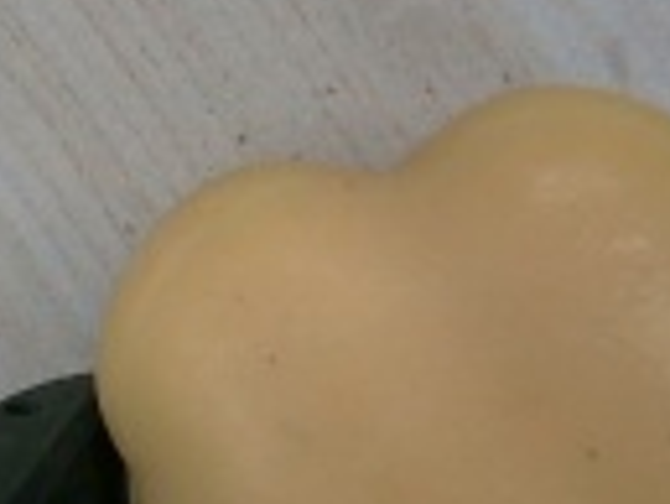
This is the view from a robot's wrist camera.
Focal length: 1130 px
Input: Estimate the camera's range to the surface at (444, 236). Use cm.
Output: 7.8 cm
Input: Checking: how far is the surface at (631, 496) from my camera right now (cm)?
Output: 7.1 cm
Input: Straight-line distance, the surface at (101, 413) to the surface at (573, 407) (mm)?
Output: 37 mm
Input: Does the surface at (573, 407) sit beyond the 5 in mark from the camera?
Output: no
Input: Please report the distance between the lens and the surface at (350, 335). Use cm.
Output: 7.6 cm
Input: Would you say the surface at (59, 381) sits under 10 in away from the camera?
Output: yes
